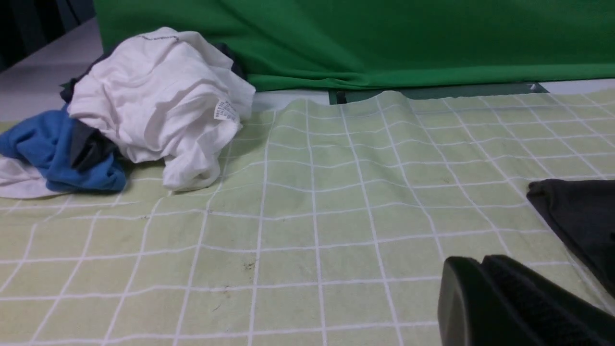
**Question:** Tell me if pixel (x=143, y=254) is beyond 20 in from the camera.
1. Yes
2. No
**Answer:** 2.

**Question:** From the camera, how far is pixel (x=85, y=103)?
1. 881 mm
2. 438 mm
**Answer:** 2.

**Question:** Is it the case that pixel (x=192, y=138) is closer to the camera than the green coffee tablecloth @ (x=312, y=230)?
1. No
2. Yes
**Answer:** 1.

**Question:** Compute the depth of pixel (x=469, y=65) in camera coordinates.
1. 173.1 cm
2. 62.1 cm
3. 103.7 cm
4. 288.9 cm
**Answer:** 2.

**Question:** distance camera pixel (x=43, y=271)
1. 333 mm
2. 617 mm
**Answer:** 1.

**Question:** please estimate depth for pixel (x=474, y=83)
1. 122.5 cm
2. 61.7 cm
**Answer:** 2.

